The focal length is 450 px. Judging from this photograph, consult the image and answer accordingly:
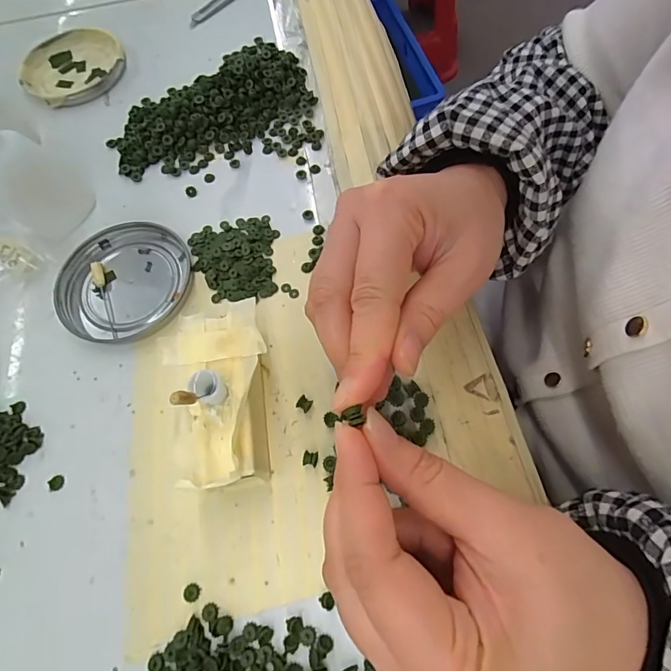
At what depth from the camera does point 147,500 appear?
23.7 centimetres

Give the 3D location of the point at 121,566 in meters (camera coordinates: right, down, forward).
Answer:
(-0.100, 0.107, 0.228)

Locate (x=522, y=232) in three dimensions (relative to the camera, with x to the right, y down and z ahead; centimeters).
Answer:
(9.8, -5.4, 22.3)

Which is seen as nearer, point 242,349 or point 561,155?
point 242,349

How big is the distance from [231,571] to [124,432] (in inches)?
3.58

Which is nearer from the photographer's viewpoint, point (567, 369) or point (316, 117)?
point (567, 369)

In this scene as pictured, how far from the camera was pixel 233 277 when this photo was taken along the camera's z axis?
27.0 cm

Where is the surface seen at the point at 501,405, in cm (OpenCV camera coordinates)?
(8.7, 3.6, 23.3)

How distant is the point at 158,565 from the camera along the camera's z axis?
8.93 inches

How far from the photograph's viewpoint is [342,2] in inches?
13.84

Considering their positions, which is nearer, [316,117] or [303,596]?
[303,596]

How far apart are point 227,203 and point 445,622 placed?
0.853ft

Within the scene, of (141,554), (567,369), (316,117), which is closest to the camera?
(141,554)

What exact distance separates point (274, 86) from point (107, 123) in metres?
0.13

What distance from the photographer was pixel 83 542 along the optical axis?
0.23 m

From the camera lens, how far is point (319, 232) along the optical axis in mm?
281

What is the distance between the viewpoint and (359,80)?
0.31 m

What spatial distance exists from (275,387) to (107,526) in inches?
4.07

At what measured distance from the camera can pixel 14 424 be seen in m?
0.25

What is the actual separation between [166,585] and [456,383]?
16.9 centimetres

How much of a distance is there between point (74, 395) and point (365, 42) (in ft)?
1.06

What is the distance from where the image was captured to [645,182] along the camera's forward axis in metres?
0.20

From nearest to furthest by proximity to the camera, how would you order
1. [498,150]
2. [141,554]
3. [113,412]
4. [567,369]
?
[498,150], [141,554], [113,412], [567,369]
